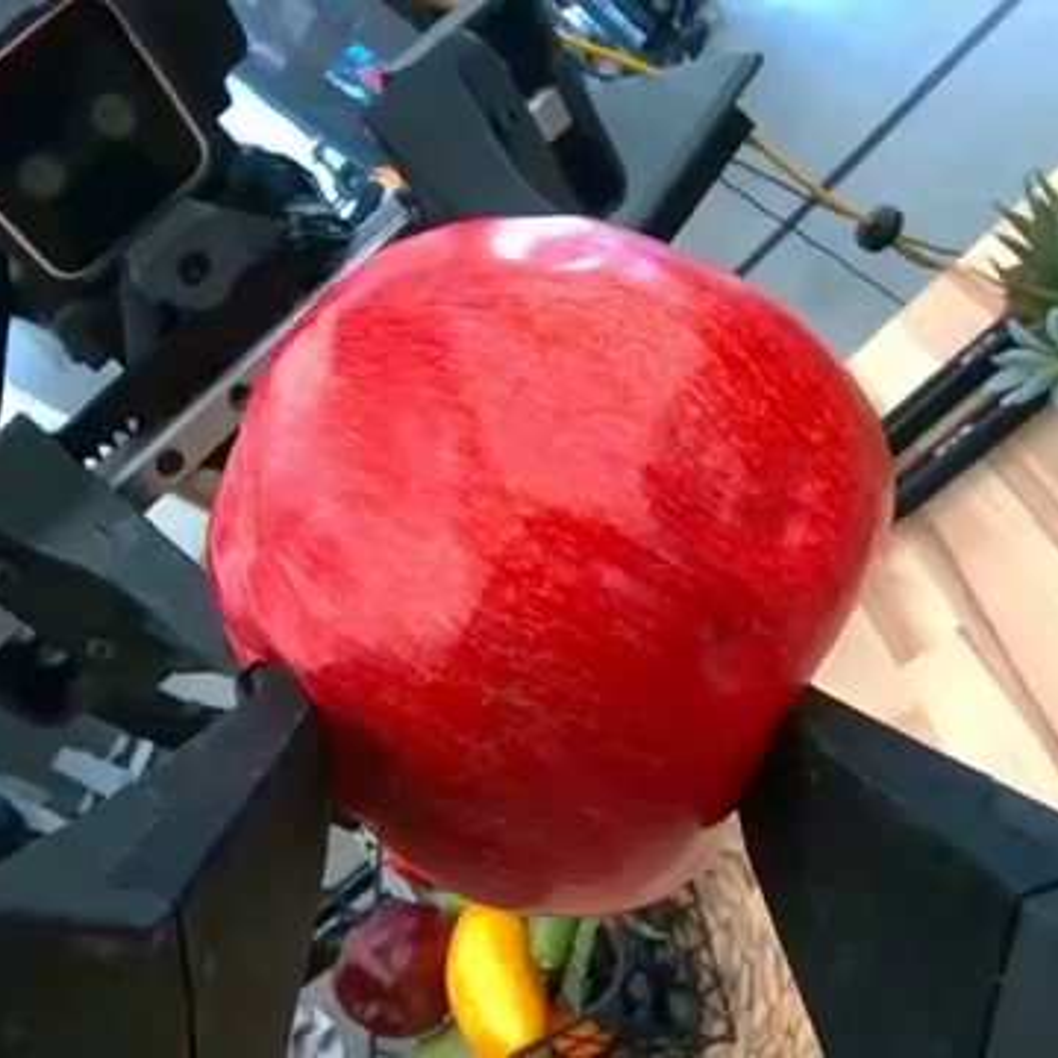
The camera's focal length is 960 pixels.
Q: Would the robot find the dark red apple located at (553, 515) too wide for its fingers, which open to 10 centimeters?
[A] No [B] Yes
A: [A]
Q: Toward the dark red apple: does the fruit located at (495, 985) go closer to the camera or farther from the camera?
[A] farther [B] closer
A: [B]
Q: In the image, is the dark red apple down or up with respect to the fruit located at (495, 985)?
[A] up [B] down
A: [A]
